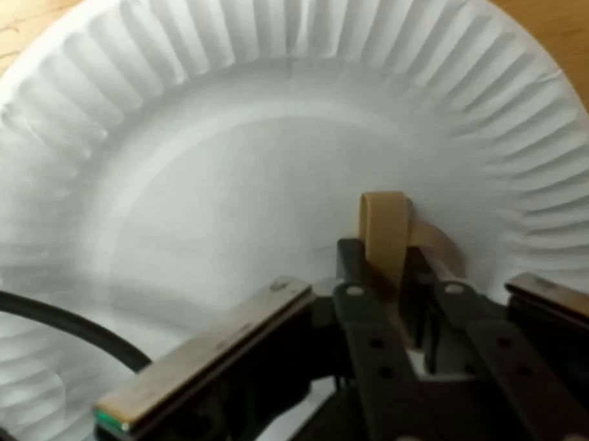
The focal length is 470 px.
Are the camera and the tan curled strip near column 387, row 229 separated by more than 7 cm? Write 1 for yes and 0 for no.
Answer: 1
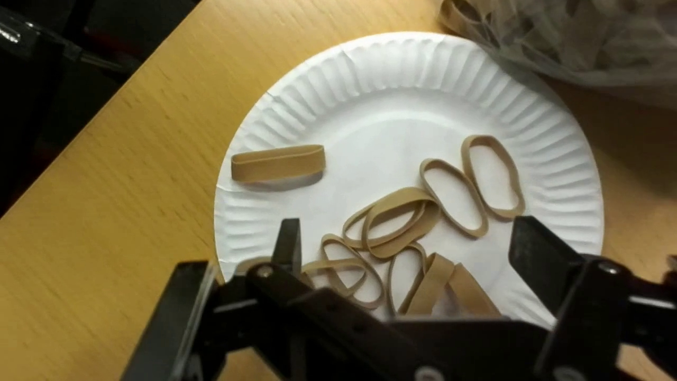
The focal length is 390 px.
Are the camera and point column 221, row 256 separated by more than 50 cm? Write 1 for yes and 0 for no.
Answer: 0
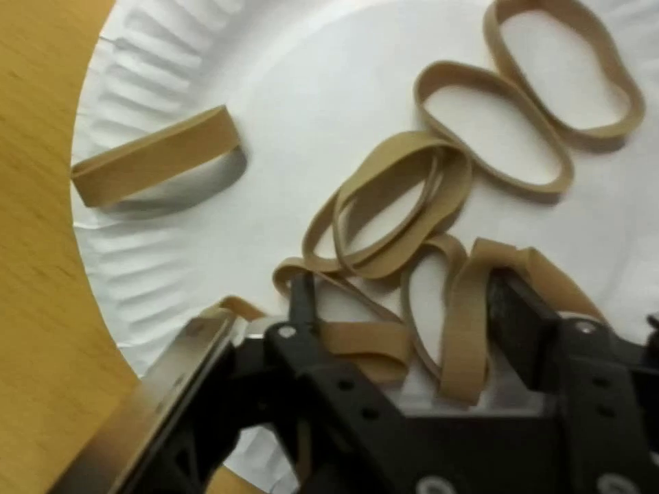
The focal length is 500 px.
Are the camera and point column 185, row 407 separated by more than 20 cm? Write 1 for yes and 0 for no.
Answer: 0
